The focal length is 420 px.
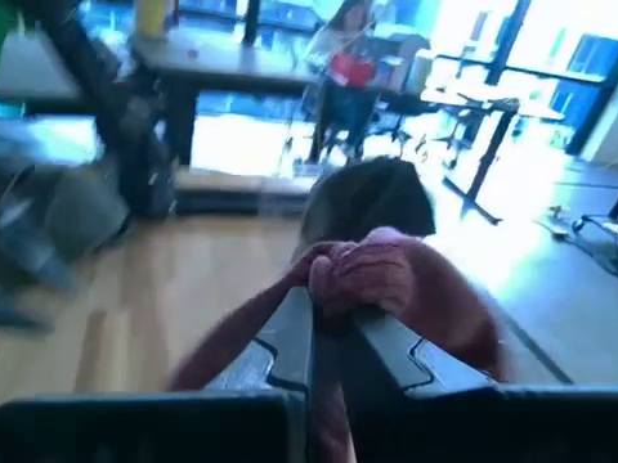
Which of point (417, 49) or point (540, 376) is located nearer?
point (540, 376)

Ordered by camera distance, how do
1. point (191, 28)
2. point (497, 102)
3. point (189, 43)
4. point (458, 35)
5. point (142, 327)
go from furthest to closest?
point (458, 35), point (497, 102), point (191, 28), point (189, 43), point (142, 327)

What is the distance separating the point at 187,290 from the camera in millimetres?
539

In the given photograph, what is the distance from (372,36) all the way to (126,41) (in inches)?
68.96

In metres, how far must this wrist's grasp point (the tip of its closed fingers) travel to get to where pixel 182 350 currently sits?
0.390

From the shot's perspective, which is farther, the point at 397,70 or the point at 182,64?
the point at 397,70

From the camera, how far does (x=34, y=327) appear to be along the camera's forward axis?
0.323 m

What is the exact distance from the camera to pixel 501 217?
10.702ft

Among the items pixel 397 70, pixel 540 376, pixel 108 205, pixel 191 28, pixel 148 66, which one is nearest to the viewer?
pixel 108 205

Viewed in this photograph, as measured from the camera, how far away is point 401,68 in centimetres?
253.3

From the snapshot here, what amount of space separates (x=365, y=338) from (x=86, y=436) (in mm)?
51

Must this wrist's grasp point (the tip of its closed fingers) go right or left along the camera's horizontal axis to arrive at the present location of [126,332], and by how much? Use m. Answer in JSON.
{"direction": "left", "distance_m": 0.210}

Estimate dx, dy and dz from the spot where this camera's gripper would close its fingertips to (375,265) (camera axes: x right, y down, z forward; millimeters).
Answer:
(10, -11, -5)

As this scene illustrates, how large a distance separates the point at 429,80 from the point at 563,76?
2.694 m

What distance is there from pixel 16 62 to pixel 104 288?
862 mm

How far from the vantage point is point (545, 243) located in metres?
3.071

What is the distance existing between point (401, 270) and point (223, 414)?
7.7 centimetres

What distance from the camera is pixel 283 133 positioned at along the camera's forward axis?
12.529ft

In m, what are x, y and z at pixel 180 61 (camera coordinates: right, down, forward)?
(-0.328, -0.436, 1.058)

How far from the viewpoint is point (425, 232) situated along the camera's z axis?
535 mm

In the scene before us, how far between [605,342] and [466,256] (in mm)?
831

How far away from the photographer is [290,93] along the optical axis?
3.844 ft

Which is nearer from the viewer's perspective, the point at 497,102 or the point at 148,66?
the point at 148,66

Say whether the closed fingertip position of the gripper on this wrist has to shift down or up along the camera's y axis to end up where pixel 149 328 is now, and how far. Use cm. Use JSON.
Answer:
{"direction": "down", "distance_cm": 9.2}

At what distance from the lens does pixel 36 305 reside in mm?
460

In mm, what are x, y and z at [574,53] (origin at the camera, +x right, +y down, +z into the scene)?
(2814, -1893, 4538)

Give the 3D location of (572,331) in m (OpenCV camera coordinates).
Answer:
(1.361, 0.517, 2.203)
